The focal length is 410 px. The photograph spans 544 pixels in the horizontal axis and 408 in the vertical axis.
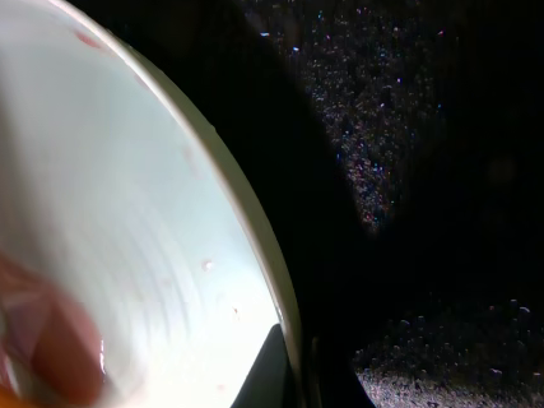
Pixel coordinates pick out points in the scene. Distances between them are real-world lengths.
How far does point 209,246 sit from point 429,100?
6.3 centimetres

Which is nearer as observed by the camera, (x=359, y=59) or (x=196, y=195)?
(x=359, y=59)

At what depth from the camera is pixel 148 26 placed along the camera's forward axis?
0.101 m

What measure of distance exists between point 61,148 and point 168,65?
0.045 m

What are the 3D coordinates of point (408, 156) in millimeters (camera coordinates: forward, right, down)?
(81, 27, -9)

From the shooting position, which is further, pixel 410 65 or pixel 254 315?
pixel 254 315

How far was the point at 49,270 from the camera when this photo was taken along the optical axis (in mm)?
137

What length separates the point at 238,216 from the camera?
9.6 centimetres

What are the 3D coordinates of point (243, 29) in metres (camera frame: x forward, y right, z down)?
(0.090, -0.006, -0.038)

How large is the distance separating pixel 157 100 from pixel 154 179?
21 mm

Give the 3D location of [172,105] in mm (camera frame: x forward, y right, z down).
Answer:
(99, -23, -23)

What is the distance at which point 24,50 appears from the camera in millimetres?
118

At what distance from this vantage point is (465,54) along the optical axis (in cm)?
7.2

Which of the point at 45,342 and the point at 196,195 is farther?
the point at 45,342

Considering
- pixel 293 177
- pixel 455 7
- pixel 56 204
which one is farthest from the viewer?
pixel 56 204

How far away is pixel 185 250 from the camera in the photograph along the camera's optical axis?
11.1cm

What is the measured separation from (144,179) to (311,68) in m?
0.054

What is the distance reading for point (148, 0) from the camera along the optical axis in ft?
0.325

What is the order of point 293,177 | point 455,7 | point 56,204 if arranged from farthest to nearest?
point 56,204 > point 293,177 > point 455,7

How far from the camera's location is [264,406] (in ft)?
0.208

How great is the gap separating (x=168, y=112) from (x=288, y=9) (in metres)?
0.037

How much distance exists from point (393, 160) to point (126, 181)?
0.072 meters

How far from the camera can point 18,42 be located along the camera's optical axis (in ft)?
0.388
